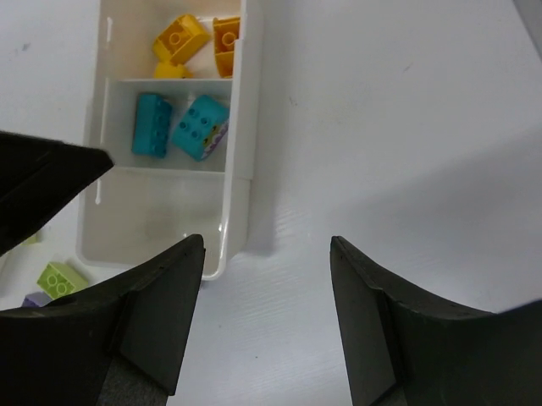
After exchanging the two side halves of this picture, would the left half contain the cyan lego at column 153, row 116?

No

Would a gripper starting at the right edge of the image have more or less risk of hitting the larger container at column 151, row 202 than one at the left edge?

Less

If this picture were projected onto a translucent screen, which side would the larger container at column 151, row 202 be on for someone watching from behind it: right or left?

Right

